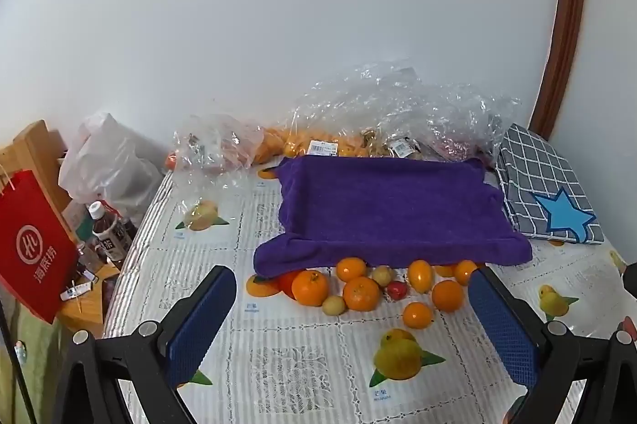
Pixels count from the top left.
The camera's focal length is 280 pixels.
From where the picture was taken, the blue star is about 17 in away.
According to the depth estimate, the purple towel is 17 in from the camera.
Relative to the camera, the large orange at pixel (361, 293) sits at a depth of 11 in.
